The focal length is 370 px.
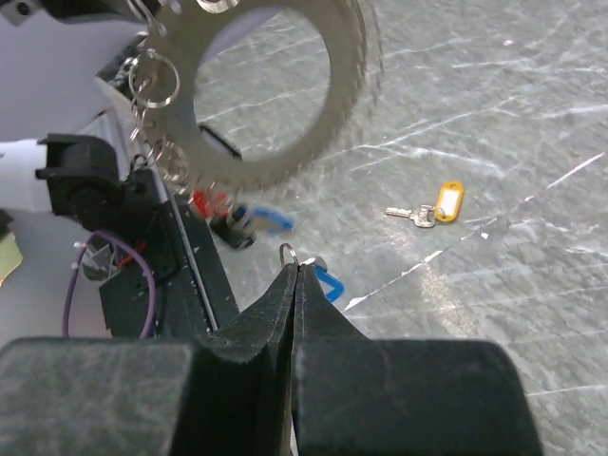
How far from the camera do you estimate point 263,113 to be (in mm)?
535

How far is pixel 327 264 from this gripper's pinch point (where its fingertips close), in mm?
250

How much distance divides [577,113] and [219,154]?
380mm

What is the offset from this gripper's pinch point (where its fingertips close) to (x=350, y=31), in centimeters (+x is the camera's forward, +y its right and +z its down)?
(1.0, 2.2, -10.2)

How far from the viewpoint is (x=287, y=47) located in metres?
0.584

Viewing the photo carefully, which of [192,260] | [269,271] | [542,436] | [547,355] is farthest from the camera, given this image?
[192,260]

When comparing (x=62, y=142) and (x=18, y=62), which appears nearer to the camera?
(x=62, y=142)

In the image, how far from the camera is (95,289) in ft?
1.597

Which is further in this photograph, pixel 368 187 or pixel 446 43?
pixel 446 43

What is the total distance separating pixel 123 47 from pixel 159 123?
1.769ft

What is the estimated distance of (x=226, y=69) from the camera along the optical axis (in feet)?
2.004

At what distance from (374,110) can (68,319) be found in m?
0.476

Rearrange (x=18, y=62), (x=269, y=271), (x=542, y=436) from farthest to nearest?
(x=18, y=62), (x=269, y=271), (x=542, y=436)

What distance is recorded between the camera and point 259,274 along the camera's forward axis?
42.0cm

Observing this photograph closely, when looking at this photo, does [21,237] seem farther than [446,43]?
Yes

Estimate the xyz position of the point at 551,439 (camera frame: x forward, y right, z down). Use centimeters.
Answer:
(27.4, 17.9, 15.8)

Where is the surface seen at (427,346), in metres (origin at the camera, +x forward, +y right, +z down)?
(0.034, 0.010, 0.011)

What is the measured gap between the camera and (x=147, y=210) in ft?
1.591

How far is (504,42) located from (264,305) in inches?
19.41

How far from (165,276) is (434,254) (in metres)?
0.313

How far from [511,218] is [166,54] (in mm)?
326

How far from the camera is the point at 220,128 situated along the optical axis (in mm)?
550

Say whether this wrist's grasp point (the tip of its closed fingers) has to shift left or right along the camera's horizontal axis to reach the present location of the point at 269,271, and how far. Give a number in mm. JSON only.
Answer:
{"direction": "left", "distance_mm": 41}

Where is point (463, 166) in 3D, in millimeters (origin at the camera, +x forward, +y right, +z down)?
(395, 161, -63)

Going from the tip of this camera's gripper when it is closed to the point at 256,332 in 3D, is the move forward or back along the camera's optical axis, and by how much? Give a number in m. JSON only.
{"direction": "back", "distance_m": 0.068}

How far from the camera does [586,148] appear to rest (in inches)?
14.18

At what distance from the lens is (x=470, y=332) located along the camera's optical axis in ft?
1.063
